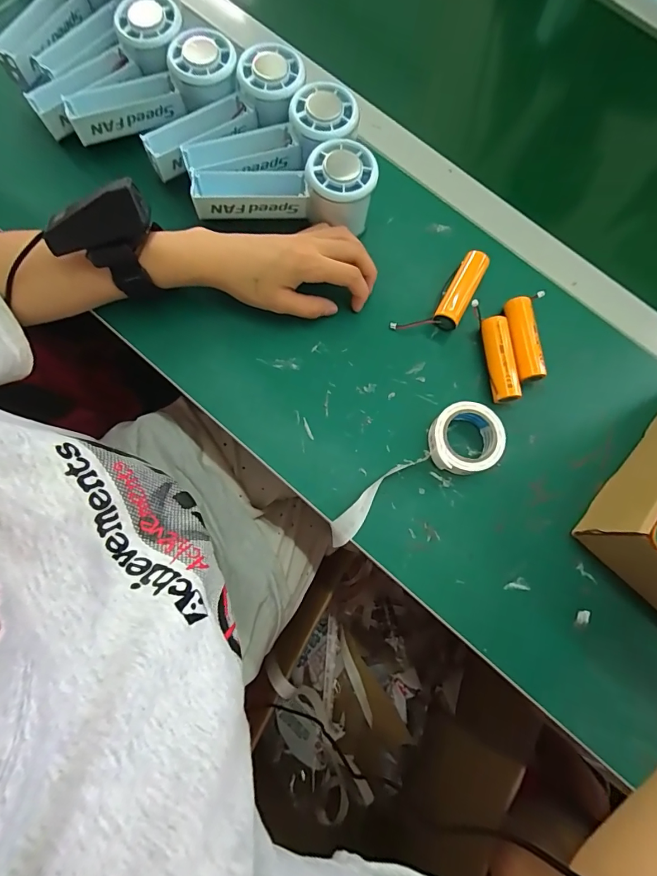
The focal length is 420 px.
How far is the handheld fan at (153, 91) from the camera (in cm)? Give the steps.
Edge pixels: (73, 128), (234, 48)
Actual size: about 15.7 cm
Size in the image = sqrt((234 - 73)^2 + (128 - 48)^2) = 180 px
Distance from the camera = focal length * actual size / size in the image = 420 * 15.7 / 180 = 36.6 cm
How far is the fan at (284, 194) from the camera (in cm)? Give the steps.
Edge pixels: (194, 173), (373, 192)
Actual size: about 15.4 cm
Size in the image = sqrt((373 - 194)^2 + (192 - 173)^2) = 180 px
Distance from the camera = focal length * actual size / size in the image = 420 * 15.4 / 180 = 35.9 cm
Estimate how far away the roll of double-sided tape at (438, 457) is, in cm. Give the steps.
Edge pixels: (329, 523), (505, 430)
Actual size: about 15.7 cm
Size in the image = sqrt((505 - 329)^2 + (523 - 430)^2) = 199 px
Distance from the camera = focal length * actual size / size in the image = 420 * 15.7 / 199 = 33.1 cm
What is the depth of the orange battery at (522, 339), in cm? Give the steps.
Edge pixels: (515, 297), (533, 379)
Actual size: about 7.2 cm
Size in the image = sqrt((533 - 515)^2 + (379 - 297)^2) = 84 px
Distance from the camera = focal length * actual size / size in the image = 420 * 7.2 / 84 = 36.0 cm
